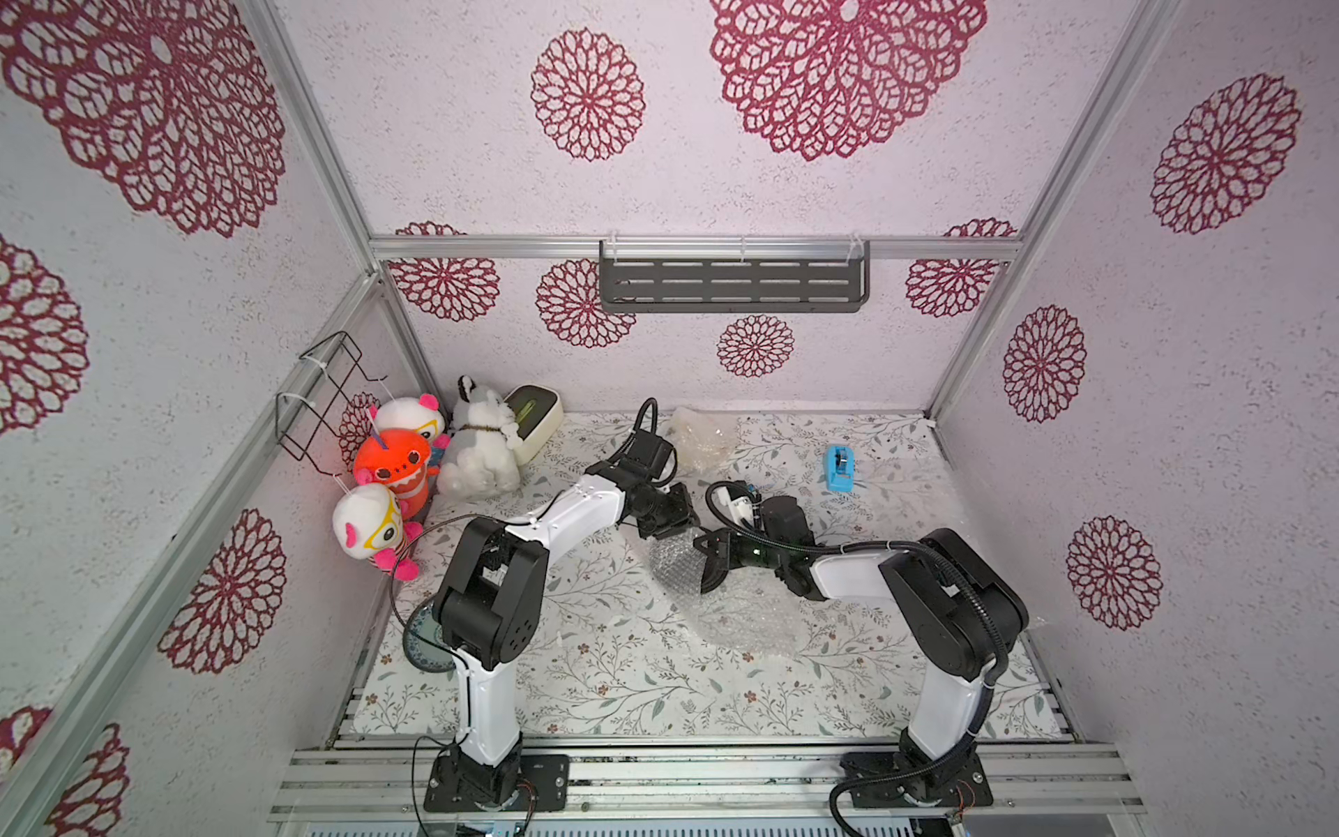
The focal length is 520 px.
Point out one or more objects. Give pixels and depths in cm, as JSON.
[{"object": "orange red plush toy", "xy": [395, 460], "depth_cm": 90.7}, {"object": "white plush with yellow glasses", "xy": [368, 521], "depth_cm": 82.0}, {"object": "grey white husky plush", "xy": [481, 460], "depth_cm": 100.3}, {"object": "blue tape dispenser", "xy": [841, 462], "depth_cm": 110.2}, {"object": "white pink plush toy top", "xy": [422, 413], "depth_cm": 96.0}]
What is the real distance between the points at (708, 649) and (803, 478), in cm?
43.5
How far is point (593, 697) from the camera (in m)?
0.837
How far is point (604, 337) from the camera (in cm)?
112.8
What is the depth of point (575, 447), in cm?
118.0
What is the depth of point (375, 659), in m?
0.877
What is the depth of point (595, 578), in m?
0.975
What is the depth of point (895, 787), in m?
0.747
